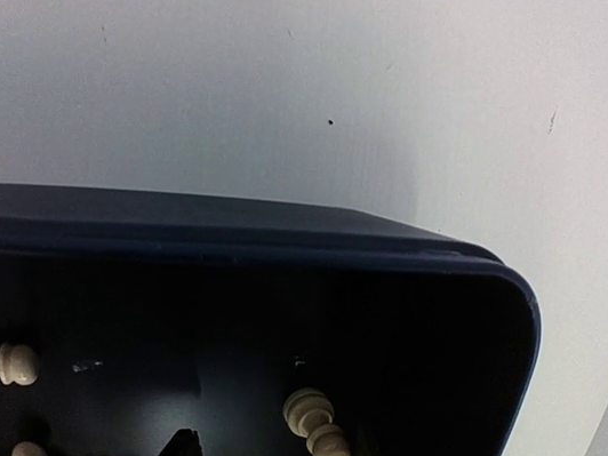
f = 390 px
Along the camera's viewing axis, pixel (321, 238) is 51 millimeters out.
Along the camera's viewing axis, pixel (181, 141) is 96 millimeters out.
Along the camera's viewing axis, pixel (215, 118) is 98 millimeters out.
